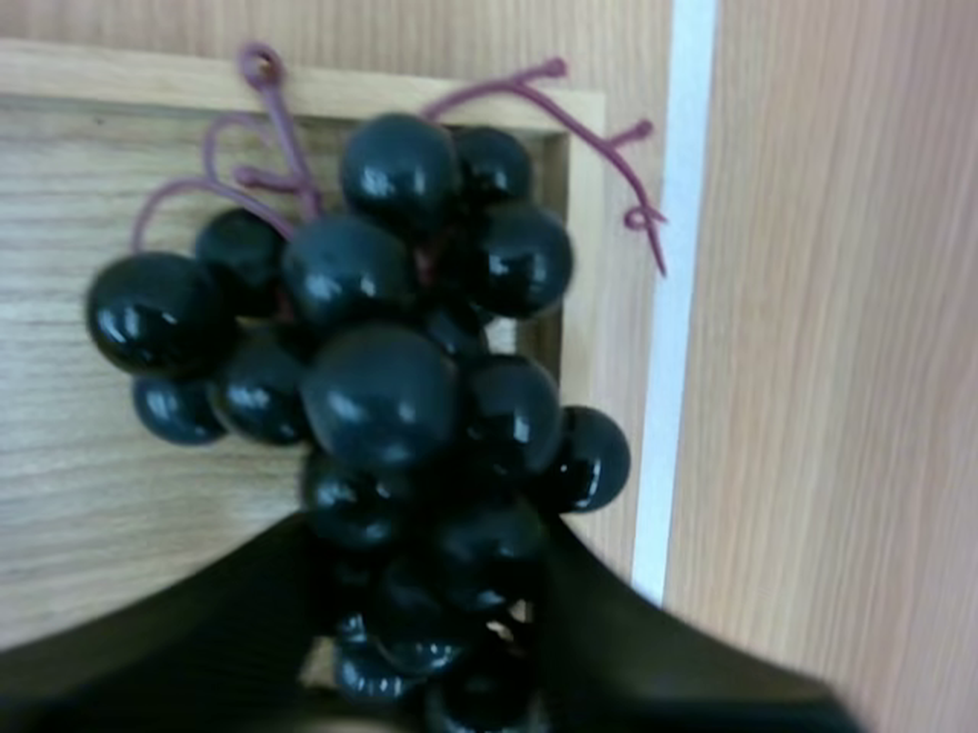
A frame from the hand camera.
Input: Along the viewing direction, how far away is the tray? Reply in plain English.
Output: 11 centimetres.
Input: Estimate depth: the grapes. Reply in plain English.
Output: The grapes sit about 8 centimetres away.
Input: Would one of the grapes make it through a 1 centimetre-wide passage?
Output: nope
